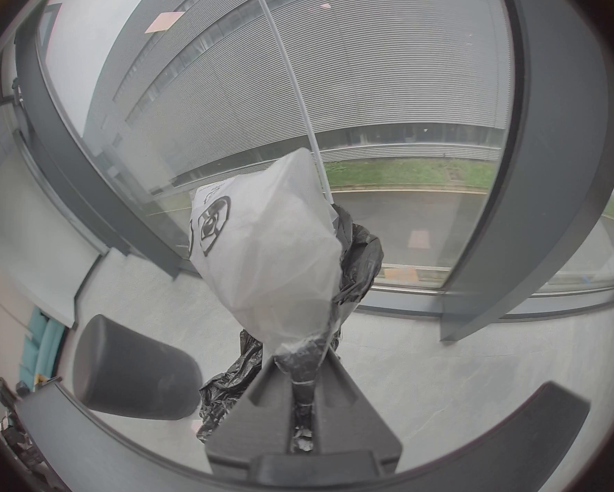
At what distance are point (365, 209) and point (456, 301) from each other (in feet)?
1.159

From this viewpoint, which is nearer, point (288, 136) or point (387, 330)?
point (288, 136)

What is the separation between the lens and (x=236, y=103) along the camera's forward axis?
0.269 m

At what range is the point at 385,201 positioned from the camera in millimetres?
350

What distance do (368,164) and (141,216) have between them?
1148 millimetres

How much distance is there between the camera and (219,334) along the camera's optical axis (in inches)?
27.56

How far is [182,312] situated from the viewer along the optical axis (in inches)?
32.95

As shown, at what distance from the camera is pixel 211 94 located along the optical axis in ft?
0.848

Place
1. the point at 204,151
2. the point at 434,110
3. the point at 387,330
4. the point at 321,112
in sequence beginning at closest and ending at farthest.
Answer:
the point at 434,110, the point at 321,112, the point at 204,151, the point at 387,330

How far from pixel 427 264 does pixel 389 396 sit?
0.407 meters

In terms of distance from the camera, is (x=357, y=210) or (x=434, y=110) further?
(x=357, y=210)

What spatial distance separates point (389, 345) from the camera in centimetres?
51.3

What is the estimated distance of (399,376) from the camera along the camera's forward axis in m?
0.445

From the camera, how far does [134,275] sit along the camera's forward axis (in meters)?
1.294

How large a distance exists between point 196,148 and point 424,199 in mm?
534

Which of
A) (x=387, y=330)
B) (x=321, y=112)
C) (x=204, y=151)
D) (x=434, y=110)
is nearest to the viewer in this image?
(x=434, y=110)

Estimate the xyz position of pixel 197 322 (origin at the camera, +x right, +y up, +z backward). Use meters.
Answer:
(-0.545, -0.385, -0.771)

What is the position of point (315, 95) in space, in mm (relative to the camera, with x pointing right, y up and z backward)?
(16, 239, -235)

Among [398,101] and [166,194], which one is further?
[166,194]

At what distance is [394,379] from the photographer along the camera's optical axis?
44.7 centimetres

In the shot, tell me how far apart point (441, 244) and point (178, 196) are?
2.727 feet

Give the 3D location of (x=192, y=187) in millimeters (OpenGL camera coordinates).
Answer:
(-363, 186, -494)

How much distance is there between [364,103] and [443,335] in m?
0.626
